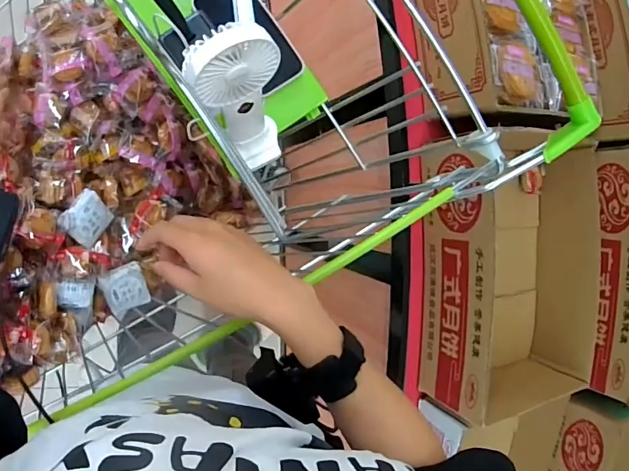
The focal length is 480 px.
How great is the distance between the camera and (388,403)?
357 mm

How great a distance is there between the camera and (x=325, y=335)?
0.348m

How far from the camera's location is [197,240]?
0.353m

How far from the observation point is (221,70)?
0.384 metres

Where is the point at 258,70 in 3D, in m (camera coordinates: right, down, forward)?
(-0.046, -0.149, 0.413)

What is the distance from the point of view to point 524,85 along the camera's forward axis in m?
0.602

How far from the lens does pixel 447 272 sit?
671 millimetres

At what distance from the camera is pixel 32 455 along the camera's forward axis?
21.2 cm

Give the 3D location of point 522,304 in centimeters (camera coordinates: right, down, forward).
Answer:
(39.0, 12.2, 81.4)

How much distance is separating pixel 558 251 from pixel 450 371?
0.954 feet

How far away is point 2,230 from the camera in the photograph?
1.247ft

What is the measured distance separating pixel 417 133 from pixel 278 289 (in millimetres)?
439

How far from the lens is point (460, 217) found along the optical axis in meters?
0.635

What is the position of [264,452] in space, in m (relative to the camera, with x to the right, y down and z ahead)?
(-0.023, 0.126, 0.257)

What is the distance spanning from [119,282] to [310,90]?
0.360 meters
